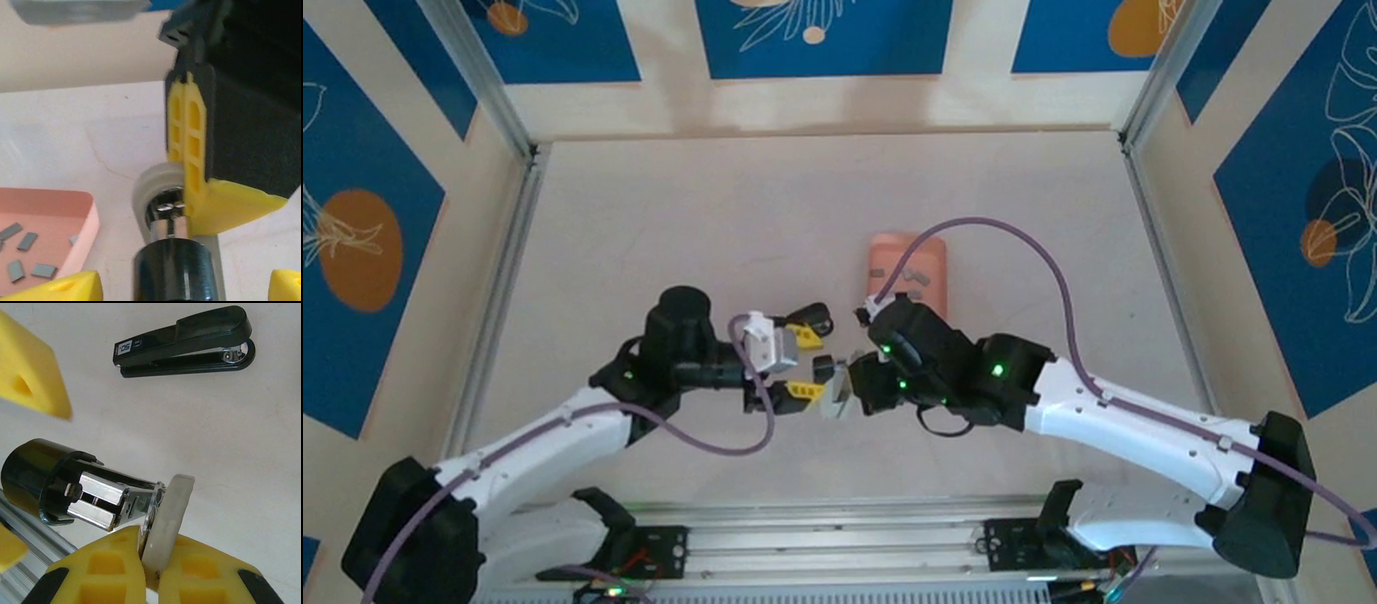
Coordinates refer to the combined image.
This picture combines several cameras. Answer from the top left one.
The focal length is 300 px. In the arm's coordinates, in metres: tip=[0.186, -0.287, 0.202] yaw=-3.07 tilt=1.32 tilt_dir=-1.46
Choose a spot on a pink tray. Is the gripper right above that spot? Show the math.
Pink tray: pixel (90, 228)
Where the gripper would land: (185, 285)
Offset right in the image ~ -0.126 m
Offset up in the image ~ 0.161 m
Image right, in the arm's axes = (cos(yaw), sin(yaw)) = (cos(-3.07), sin(-3.07)) = (-0.997, -0.072)
Image up, in the arm's axes = (-sin(yaw), cos(yaw)) = (0.072, -0.997)
Move = offset right * image right + offset up * image up = -0.126 * (-0.997, -0.072) + 0.161 * (0.072, -0.997) = (0.137, -0.151) m
Target = tip + move = (0.186, -0.287) + (0.137, -0.151) = (0.323, -0.438) m
Length of the move = sqrt(0.137**2 + (-0.151)**2) = 0.204 m
Lined up (within 0.02 m)? 0.204 >= 0.02, so no
